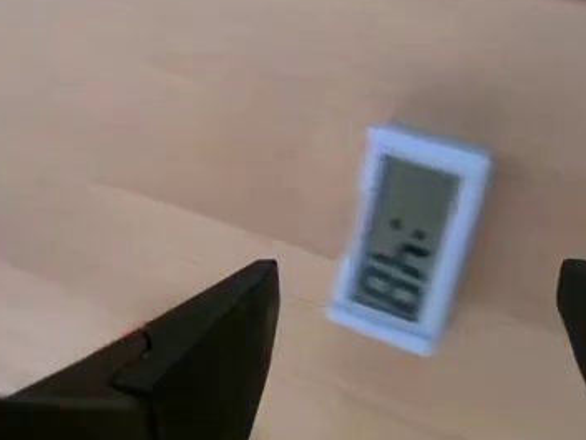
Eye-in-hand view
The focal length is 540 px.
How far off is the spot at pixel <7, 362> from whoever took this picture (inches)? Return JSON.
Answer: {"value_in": 10.3}
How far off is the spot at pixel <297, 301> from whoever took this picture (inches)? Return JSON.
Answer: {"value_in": 7.5}
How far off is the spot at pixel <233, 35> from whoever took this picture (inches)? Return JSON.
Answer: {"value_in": 6.9}
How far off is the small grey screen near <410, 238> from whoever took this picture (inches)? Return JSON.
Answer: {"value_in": 6.2}
